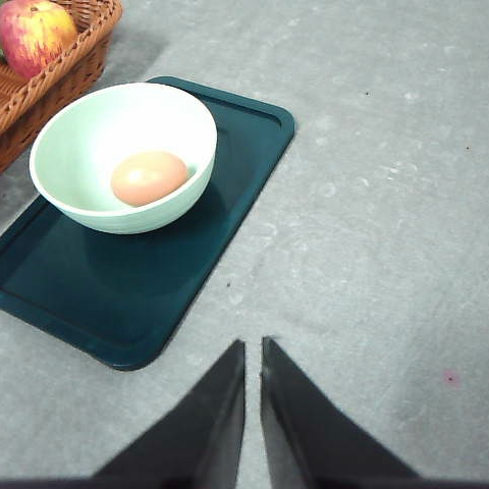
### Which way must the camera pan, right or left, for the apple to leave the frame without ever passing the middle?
right

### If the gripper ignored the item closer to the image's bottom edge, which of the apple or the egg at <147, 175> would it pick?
the apple

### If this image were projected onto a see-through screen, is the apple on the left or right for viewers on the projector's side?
left

